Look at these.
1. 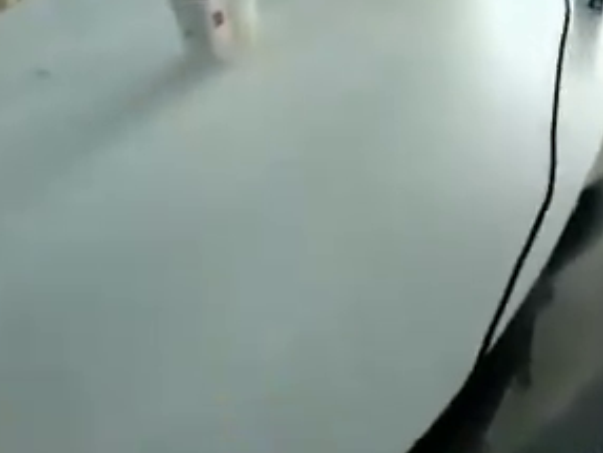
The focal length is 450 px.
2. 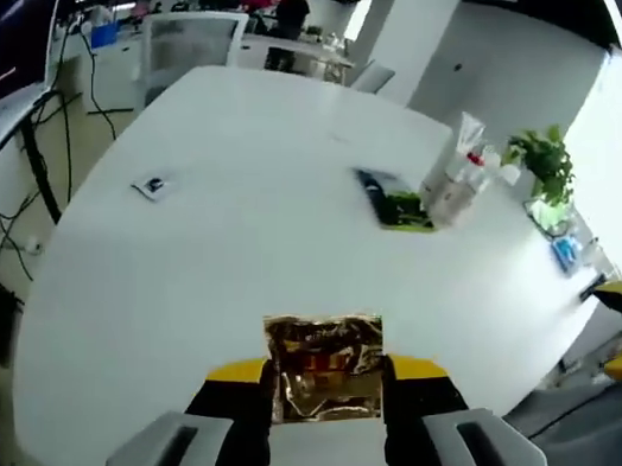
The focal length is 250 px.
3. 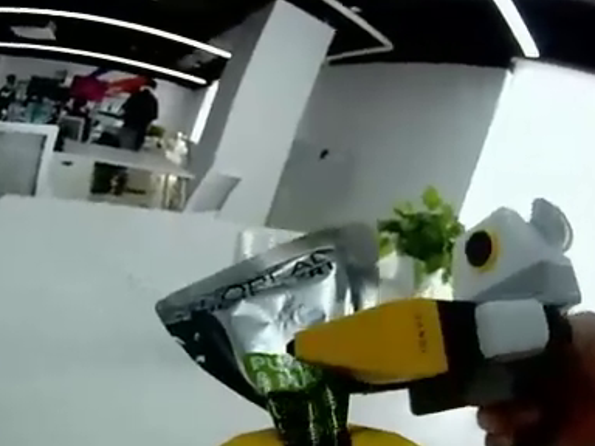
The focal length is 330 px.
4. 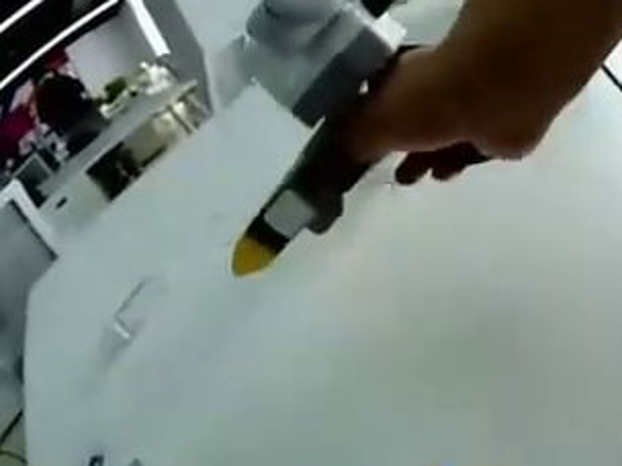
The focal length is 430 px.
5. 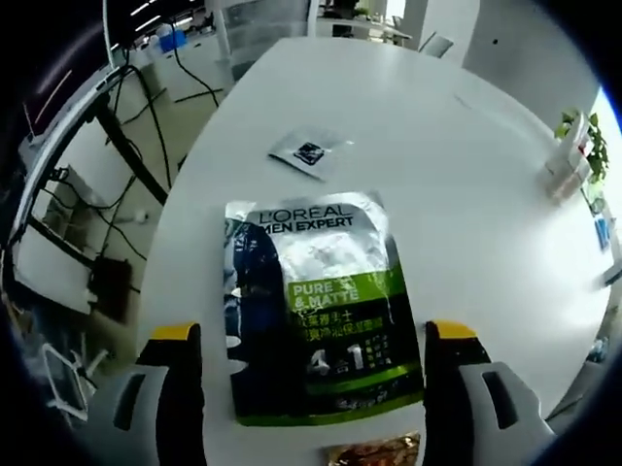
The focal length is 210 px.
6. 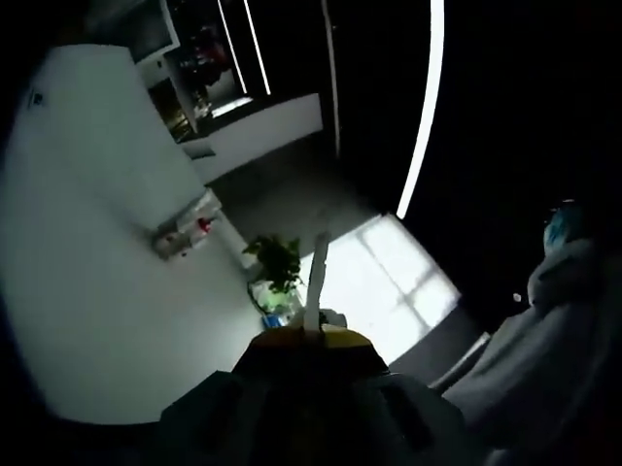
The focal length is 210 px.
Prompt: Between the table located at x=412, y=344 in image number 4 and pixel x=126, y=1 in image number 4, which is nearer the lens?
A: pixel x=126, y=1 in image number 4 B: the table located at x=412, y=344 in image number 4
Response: B

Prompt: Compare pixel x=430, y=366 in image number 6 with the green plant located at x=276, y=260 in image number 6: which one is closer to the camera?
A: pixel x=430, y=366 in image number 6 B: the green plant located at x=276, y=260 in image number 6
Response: B

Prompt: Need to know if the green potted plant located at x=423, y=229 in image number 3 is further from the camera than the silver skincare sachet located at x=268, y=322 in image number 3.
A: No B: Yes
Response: B

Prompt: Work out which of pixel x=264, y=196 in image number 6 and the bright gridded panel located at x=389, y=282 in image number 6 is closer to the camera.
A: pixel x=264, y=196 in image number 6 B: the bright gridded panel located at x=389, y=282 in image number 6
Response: B

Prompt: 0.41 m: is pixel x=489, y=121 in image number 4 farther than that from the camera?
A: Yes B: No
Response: B

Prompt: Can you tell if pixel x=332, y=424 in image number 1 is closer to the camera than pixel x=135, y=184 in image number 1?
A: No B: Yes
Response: B

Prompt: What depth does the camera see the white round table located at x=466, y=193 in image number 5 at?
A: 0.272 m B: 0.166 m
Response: B

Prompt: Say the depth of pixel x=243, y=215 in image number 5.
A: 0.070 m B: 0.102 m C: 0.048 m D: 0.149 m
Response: D

